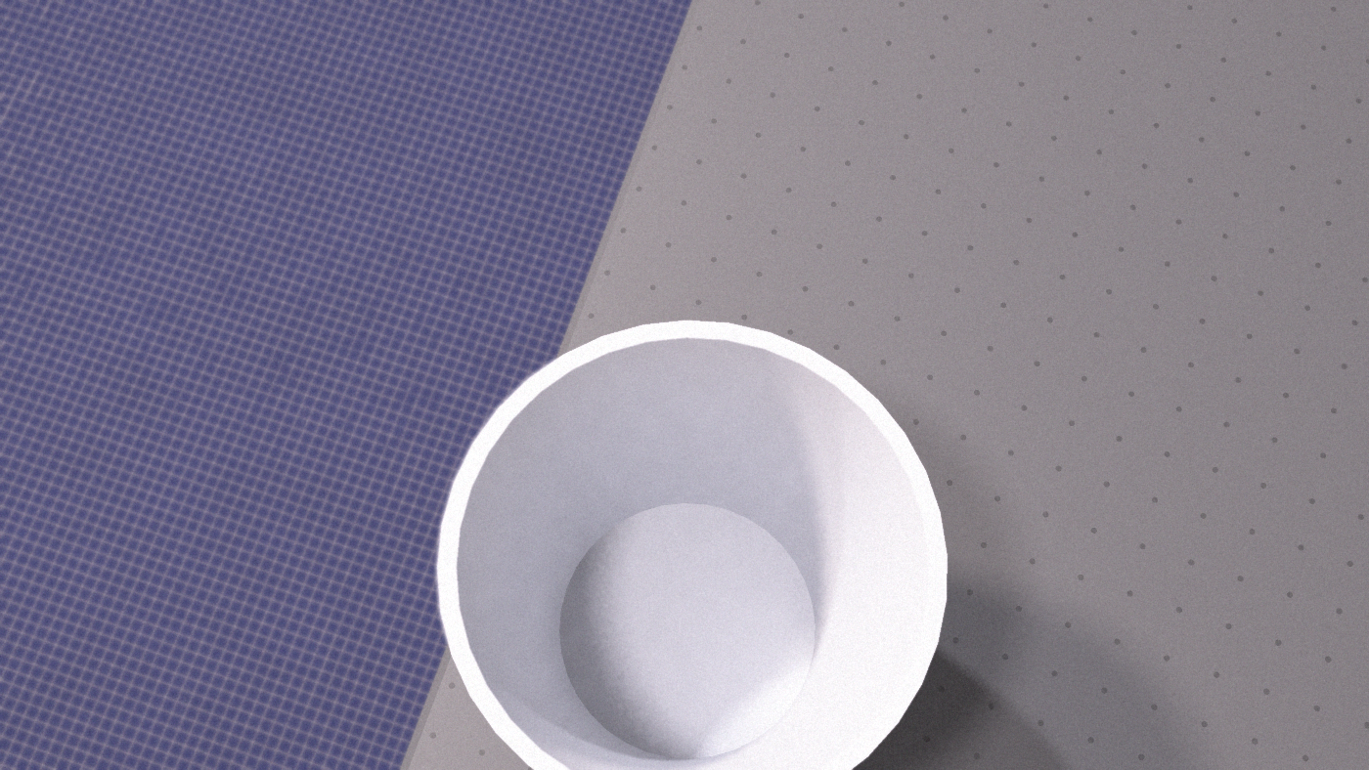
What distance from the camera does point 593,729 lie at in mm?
325

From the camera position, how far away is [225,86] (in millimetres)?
1258

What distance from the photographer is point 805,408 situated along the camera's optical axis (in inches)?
11.71

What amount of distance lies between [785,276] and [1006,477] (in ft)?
0.211

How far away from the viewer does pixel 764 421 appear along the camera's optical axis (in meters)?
0.310

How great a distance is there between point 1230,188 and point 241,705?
35.28 inches

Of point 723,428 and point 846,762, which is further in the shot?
point 723,428

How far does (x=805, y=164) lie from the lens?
379mm

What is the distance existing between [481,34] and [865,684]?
1.046 metres

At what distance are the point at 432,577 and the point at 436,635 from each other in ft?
0.131

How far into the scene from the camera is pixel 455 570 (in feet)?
0.901

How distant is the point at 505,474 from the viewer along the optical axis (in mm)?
291

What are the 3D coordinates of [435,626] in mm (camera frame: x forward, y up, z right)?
(1145, -163, -168)

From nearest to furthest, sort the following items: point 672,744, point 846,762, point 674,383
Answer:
point 846,762, point 674,383, point 672,744

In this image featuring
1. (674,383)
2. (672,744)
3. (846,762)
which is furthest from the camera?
(672,744)

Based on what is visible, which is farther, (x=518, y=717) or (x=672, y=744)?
(x=672, y=744)

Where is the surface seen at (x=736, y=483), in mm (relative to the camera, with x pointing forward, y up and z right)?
(338, -20, 10)

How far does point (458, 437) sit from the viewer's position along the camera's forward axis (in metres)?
1.183

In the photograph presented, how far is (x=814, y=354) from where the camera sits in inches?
11.25

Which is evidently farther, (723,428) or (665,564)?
(665,564)

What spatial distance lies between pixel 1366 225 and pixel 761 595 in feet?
0.521

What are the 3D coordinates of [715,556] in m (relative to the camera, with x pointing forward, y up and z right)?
(0.349, -0.035, 0.006)

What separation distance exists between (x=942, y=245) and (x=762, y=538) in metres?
0.078
